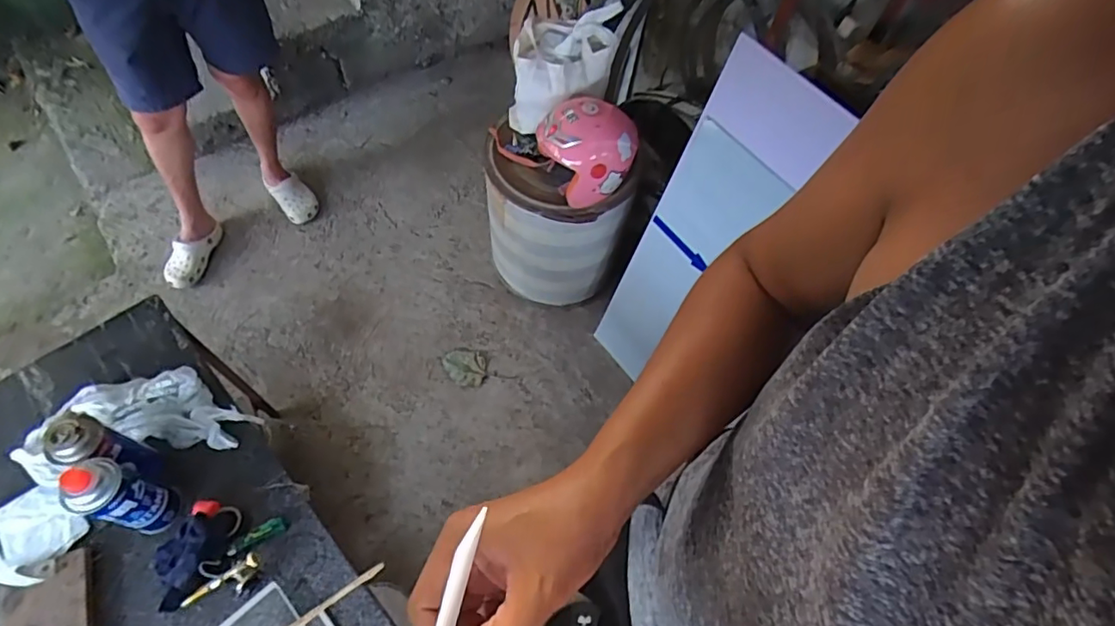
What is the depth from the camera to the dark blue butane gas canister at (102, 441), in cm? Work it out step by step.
Opposite edges: (42, 437), (160, 455)
Real size across the view: about 16.3 cm
Apparent size = sqrt((160 - 42)^2 + (455 - 437)^2) = 119 px
Focal length: about 560 px
Depth = focal length * real size / apparent size = 560 * 16.3 / 119 = 76.7 cm
